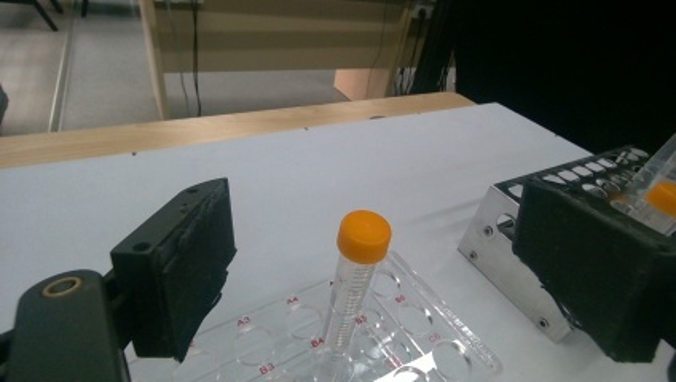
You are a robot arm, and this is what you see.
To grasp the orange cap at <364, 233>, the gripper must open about 0.019 meters.
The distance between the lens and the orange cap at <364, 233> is 0.135 meters.
